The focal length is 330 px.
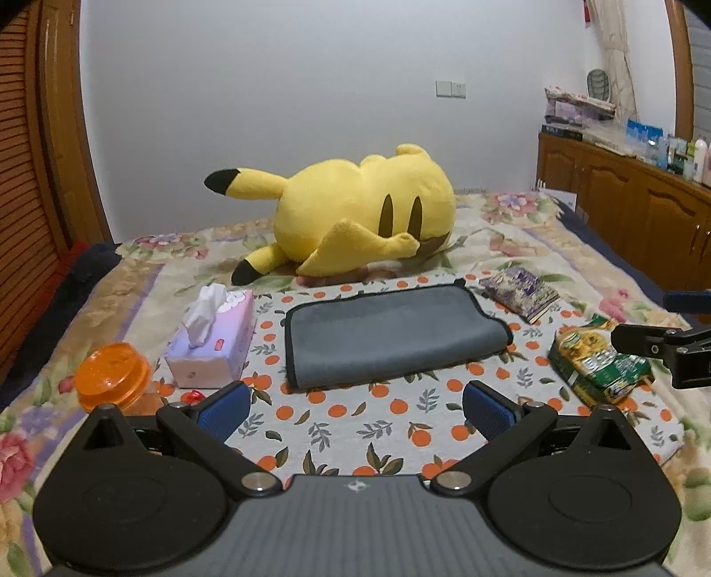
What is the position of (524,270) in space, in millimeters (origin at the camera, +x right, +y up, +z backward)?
(312, 69, -568)

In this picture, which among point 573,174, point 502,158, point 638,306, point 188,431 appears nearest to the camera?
point 188,431

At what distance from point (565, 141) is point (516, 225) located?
107.1 centimetres

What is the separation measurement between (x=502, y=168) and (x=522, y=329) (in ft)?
5.341

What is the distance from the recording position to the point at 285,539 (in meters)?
0.044

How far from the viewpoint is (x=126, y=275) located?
0.662 metres

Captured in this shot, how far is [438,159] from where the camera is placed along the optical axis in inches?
65.26

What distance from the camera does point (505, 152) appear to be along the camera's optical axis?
1.663 metres

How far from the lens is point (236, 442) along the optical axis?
0.329m

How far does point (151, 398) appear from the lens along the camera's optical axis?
0.258 metres

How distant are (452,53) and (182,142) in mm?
1493

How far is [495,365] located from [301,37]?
1671mm

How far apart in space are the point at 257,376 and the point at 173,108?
1.614 m

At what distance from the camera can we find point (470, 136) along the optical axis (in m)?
1.595

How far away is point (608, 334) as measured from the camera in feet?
1.260

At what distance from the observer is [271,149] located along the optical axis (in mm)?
1503

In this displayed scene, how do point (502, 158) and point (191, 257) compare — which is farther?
point (502, 158)

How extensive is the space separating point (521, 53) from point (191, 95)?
6.016ft

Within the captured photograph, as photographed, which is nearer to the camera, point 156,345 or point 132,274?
point 156,345

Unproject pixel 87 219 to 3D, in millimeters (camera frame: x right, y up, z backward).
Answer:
(-1447, 465, -1275)

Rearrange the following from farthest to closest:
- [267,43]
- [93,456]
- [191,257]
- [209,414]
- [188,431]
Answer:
[267,43]
[191,257]
[209,414]
[188,431]
[93,456]

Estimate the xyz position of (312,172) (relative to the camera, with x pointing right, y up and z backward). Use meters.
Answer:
(-0.094, 0.275, -0.634)

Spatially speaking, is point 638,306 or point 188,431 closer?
point 188,431
